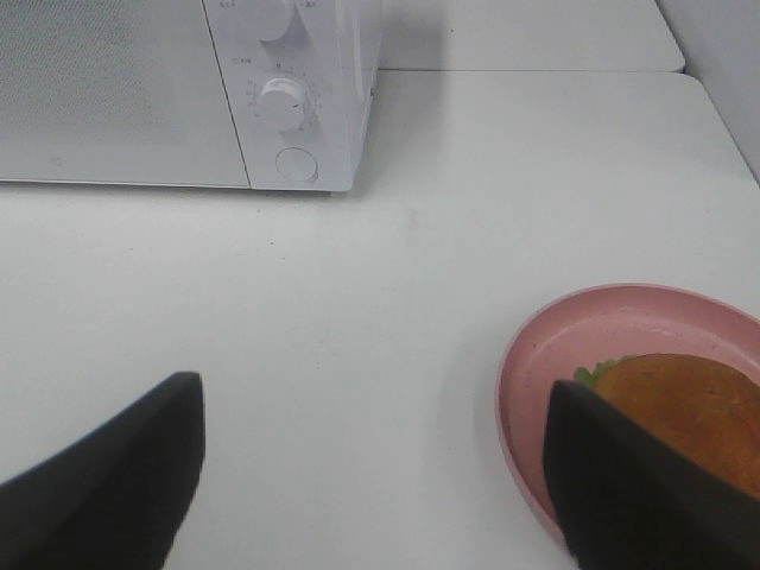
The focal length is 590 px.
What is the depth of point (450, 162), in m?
0.56
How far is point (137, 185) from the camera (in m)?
0.56
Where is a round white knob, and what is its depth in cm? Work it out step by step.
Pixel: (283, 101)
Edges: (284, 78), (284, 131)
Size in the image = 131 - 78 = 53 px
Real size ≈ 3.8 cm
Depth = focal length × real size / size in the image = 590 × 3.8 / 53 = 42.3 cm
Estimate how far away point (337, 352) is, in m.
0.42
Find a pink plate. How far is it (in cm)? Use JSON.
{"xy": [595, 325], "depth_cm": 41.6}
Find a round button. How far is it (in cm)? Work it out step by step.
Pixel: (297, 165)
Edges: (277, 164), (316, 164)
Size in the image = 316 - 277 = 39 px
Real size ≈ 3.3 cm
Depth = focal length × real size / size in the image = 590 × 3.3 / 39 = 49.9 cm
